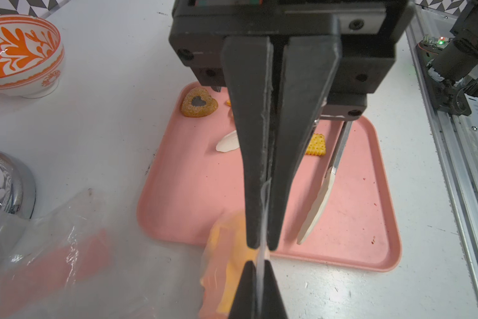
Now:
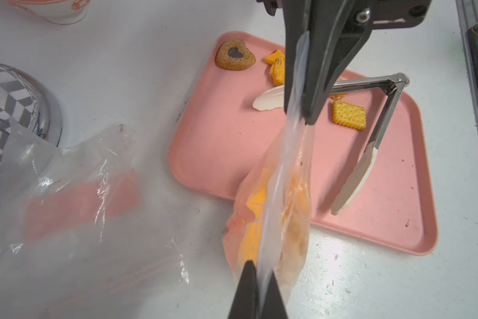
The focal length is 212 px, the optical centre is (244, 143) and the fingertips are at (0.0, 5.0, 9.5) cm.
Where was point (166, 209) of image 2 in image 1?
[138, 263]
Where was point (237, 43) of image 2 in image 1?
[200, 91]
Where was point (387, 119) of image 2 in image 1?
[342, 143]
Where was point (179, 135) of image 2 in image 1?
[148, 188]
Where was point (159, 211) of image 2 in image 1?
[131, 266]
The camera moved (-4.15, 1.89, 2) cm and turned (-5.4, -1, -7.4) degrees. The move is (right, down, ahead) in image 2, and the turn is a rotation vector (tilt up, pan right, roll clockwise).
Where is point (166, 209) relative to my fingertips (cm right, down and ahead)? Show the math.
Same point in image 1: (138, 263)
Lens distortion: small
With the camera's turn undone = (138, 263) rotated by (5.4, 1, 7.4) degrees = (135, 224)
Shift in x = 135 - 166 = -31 px
Pixels from centre = 135 - 244 = -109 px
Depth = (focal length * move right - pixels from centre * move ahead) / shift = (212 * (-4.15) - (-109) * 2) / (-31) = (-879.8 - (-218)) / (-31) = -661.8 / (-31) = 21.3 cm
Right of the camera ≈ -7.9 cm
Down from the camera ≈ 6.3 cm
From the fingertips = (right, down, depth) - fingertips = (-7.9, 6.3, 21.3) - (0.0, 5.0, 9.5) = (-7.9, 1.3, 11.8) cm
Would the fingertips close on that exact spot? no
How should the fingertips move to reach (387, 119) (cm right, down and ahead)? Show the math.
Same point in image 1: (342, 143)
Lens distortion: small
With the camera's turn undone = (342, 143) rotated by (5.4, 1, 7.4) degrees = (347, 136)
Shift in x = 347 - 387 = -40 px
Pixels from centre = 347 - 244 = 103 px
Depth = (focal length * move right - pixels from centre * move ahead) / shift = (212 * (-4.15) - 103 * 2) / (-40) = (-879.8 - 206) / (-40) = -1085.8 / (-40) = 27.1 cm
Right of the camera = (x - centre x) * depth / focal length = (387 - 244) * 27.1 / 212 = 18.3 cm
Down from the camera = (y - centre y) * depth / focal length = (119 - 143) * 27.1 / 212 = -3.1 cm
From the fingertips = (right, down, depth) - fingertips = (18.3, -3.1, 27.1) - (0.0, 5.0, 9.5) = (18.3, -8.1, 17.6) cm
Would the fingertips close on that exact spot? no
